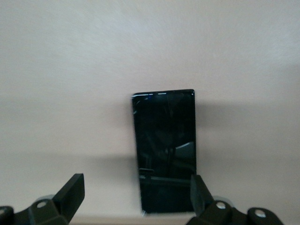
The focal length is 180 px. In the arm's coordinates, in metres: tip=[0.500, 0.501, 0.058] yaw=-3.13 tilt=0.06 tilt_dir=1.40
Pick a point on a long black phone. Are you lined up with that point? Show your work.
Long black phone: at (165, 152)
Where the gripper would land: (142, 155)
Error right in the picture ≈ 0.028 m
Error up in the picture ≈ 0.004 m
Picture right, in the arm's axes = (cos(yaw), sin(yaw)) = (cos(-3.13), sin(-3.13)) = (-1.000, -0.012)
Picture up, in the arm's axes = (-sin(yaw), cos(yaw)) = (0.012, -1.000)
Move = error right × picture right + error up × picture up = 0.028 × (-1.000, -0.012) + 0.004 × (0.012, -1.000) = (-0.028, -0.004) m
Target = tip + move = (0.500, 0.501) + (-0.028, -0.004) = (0.472, 0.497) m
Length of the move = √((-0.028)² + (-0.004)²) = 0.028 m
Lined up (within 0.02 m)? 0.028 ≥ 0.02, so no
